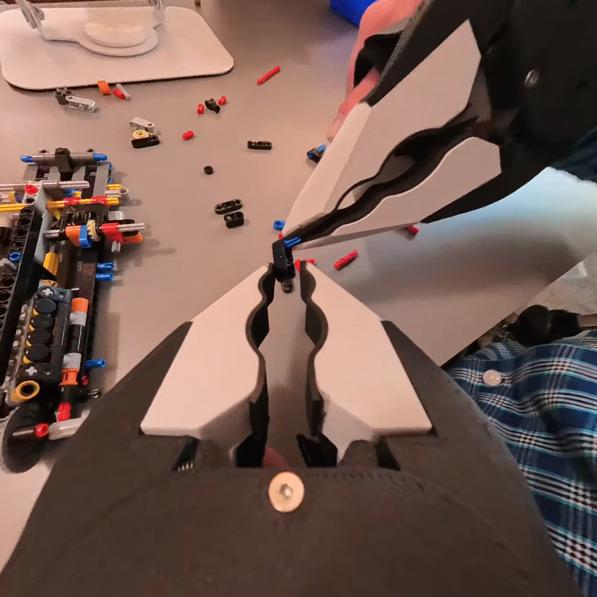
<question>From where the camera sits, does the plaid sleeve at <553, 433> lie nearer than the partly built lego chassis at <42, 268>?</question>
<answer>yes</answer>
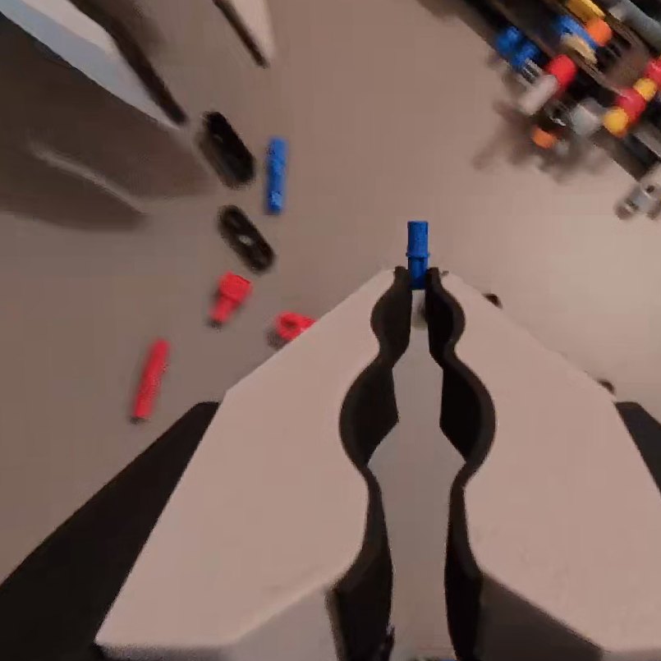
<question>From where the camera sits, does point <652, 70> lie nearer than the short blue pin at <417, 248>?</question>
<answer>no</answer>
